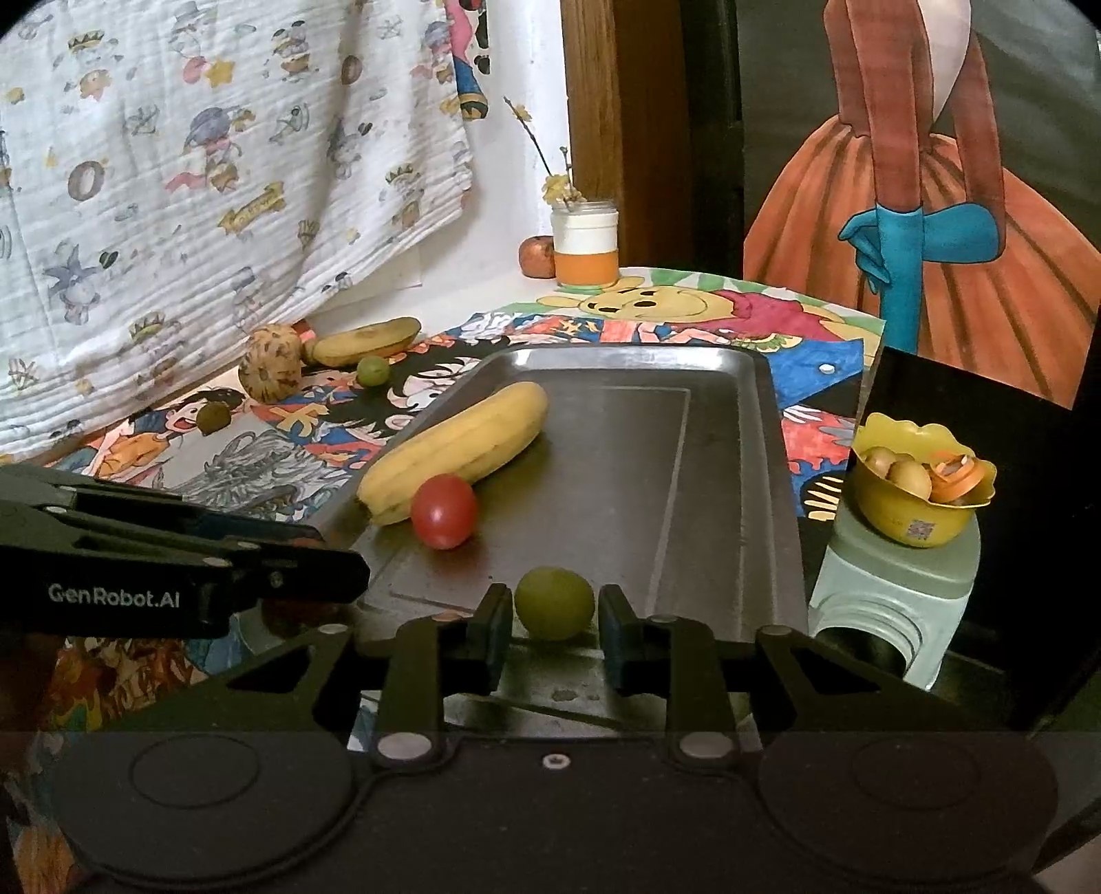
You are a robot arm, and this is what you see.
Sweeping your gaze up the frame from its lower edge, which would you notice first, the jar or the green fruit at 552,600?
A: the jar
B: the green fruit
B
When packing a bag, which of the reddish fruit at 445,504 or the jar is the less bulky item to fit in?
A: the jar
B: the reddish fruit
B
When sorting by increasing size, is it an error if the reddish fruit at 445,504 comes earlier than the jar?
A: yes
B: no
B
Suppose the jar and the reddish fruit at 445,504 traded spots. Would the jar then be farther from the camera than the reddish fruit at 445,504?
A: no
B: yes
A
Suppose a sound pulse were emitted from the camera. Which would it hit sooner, the green fruit at 552,600 or the jar?
A: the jar
B: the green fruit
B
